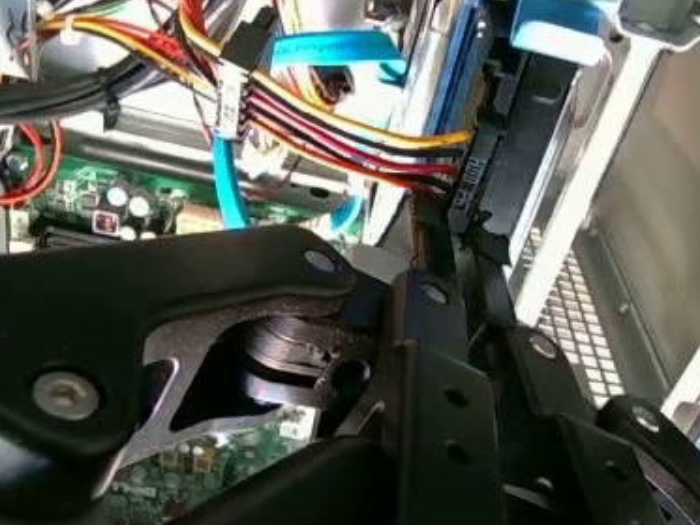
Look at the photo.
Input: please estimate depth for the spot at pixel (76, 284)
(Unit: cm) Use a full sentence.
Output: The range from the camera to the spot at pixel (76, 284) is 8.7 centimetres.
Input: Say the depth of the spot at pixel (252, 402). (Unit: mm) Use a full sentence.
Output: From where the picture was taken, the spot at pixel (252, 402) is about 113 millimetres away.
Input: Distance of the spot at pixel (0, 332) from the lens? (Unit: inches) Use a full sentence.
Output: The distance from the camera to the spot at pixel (0, 332) is 3.0 inches.
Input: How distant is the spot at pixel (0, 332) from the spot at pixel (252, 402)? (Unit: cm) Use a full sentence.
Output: From the spot at pixel (252, 402) to the spot at pixel (0, 332) it is 4.5 centimetres.
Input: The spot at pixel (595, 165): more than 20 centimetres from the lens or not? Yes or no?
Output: no
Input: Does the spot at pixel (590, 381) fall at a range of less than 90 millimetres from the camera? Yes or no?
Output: no
